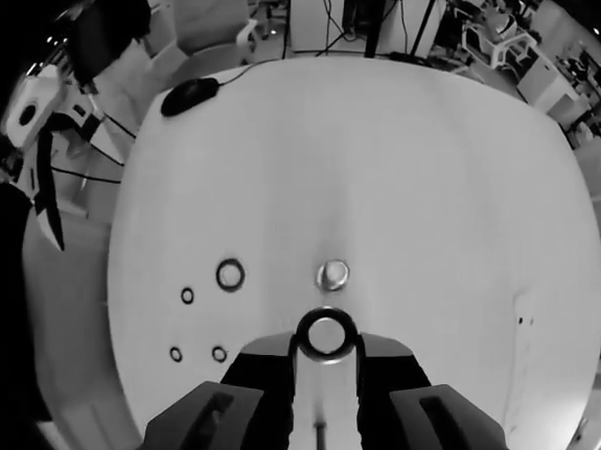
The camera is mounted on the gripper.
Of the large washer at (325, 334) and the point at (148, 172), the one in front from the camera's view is the large washer at (325, 334).
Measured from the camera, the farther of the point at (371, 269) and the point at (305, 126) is the point at (305, 126).
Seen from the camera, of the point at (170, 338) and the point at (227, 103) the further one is the point at (227, 103).
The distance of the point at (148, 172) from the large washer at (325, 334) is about 32.6 cm.
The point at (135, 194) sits 26.6 cm from the camera.
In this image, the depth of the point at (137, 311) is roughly 21.4 cm.
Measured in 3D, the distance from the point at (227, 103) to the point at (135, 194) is 19.7 cm.
